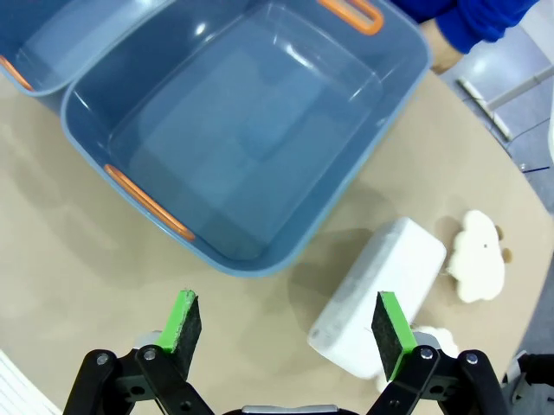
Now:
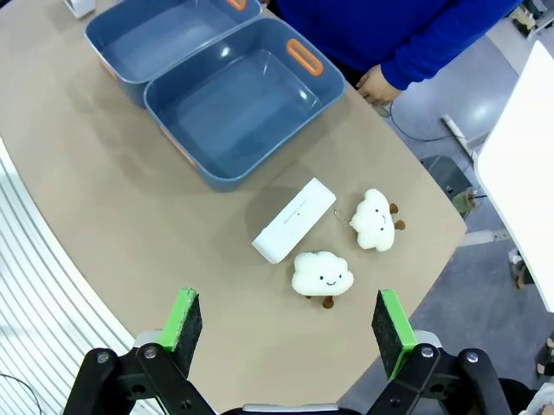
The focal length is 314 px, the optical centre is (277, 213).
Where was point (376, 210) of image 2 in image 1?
[485, 245]
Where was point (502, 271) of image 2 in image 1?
hidden
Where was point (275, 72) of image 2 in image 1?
[296, 37]
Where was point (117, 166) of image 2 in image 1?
[59, 240]
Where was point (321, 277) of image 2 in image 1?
hidden
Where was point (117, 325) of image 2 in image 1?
out of view
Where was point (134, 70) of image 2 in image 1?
[65, 70]
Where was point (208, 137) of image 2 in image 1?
[201, 166]
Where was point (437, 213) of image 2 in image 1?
[533, 222]
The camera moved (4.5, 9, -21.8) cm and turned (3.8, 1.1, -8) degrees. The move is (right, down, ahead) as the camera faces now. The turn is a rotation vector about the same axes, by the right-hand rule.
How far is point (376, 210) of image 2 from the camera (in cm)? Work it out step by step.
Match in image 1: (485, 245)
Lens distortion: too large to triangulate
Estimated depth ≈ 50.3 cm
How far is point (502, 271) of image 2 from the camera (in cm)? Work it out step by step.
Match in image 1: hidden, so can't triangulate
Estimated depth ≈ 169.6 cm
